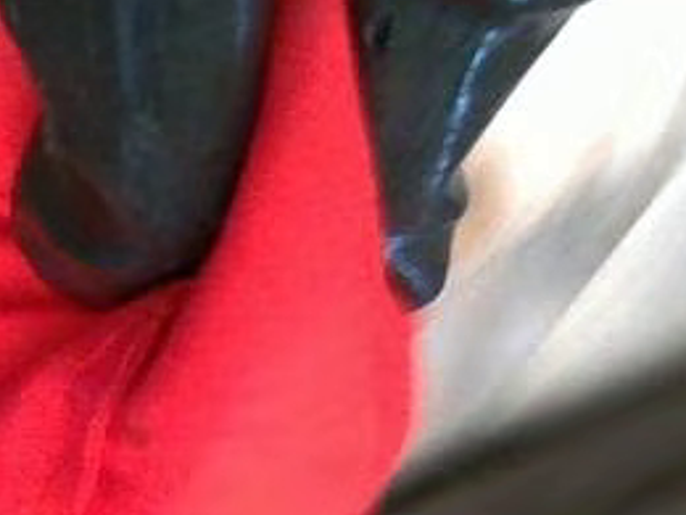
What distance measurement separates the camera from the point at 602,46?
0.981 m

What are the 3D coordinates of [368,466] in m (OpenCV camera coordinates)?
(0.002, 0.016, 0.082)

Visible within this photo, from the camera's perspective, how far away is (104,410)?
0.081 m

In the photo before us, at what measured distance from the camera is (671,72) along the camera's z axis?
1039 millimetres

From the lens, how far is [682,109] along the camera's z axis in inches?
42.24

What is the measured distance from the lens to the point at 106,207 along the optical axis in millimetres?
68

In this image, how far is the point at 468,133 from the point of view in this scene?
67 mm

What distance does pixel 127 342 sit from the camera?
8.1cm

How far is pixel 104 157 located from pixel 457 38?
22 millimetres

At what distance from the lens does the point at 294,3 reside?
0.206ft

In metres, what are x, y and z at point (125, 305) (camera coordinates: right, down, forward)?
(-0.017, 0.004, 0.078)

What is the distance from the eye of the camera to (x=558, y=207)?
1.071 metres

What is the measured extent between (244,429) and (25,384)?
0.025 m

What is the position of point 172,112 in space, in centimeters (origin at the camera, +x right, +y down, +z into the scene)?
(-1.0, -0.9, 6.2)
